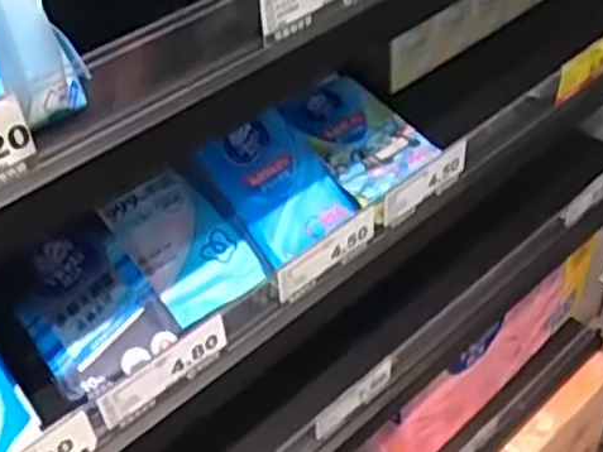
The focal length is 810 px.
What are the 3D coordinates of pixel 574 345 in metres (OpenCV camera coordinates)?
(0.394, 0.172, 1.153)

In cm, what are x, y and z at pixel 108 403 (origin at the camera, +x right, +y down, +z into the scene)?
(-11.4, 10.4, 47.8)

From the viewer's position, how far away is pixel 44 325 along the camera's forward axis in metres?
0.503

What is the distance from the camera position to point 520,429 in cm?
110.9

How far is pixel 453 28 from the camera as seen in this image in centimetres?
74.9

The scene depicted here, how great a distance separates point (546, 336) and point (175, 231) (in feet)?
2.389

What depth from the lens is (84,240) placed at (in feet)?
1.746

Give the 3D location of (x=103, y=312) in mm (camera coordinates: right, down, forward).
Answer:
(-125, 55, 514)

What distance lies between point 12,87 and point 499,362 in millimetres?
841

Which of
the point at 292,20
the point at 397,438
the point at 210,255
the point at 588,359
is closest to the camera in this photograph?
the point at 292,20

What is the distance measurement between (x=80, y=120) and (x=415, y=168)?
0.288 meters

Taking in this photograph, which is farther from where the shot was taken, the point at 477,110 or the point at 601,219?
the point at 601,219

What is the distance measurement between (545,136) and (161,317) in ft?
1.289

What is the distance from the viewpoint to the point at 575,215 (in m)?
0.849

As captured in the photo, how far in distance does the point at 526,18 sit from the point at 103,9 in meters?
0.443

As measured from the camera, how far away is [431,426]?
100.9 cm

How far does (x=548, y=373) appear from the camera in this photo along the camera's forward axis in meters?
1.134

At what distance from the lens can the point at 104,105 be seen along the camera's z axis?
39.8 centimetres

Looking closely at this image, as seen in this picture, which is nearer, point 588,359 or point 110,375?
point 110,375

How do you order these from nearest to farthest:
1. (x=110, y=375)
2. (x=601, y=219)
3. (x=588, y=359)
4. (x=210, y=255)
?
(x=110, y=375), (x=210, y=255), (x=601, y=219), (x=588, y=359)

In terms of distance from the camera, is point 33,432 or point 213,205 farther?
point 213,205

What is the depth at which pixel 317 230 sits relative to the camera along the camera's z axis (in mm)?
576

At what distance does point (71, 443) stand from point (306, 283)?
184mm
